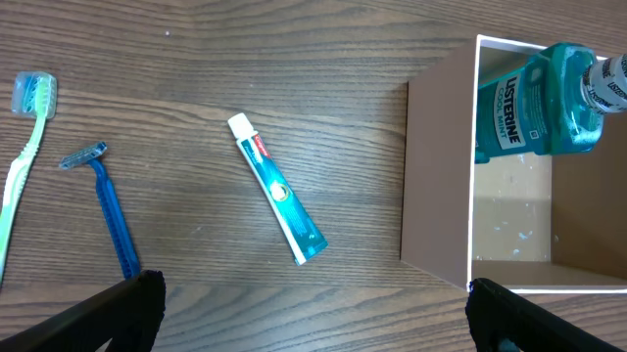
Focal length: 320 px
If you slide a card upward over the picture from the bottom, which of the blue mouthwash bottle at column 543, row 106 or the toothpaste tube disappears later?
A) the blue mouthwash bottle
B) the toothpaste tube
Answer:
A
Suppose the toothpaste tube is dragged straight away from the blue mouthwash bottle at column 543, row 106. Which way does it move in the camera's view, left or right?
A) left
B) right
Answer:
A
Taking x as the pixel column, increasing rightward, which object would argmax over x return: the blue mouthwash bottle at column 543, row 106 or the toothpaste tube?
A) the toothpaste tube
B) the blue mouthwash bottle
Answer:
B
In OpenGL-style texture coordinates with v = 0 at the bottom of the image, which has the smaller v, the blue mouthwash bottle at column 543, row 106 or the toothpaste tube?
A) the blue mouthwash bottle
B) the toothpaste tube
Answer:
B
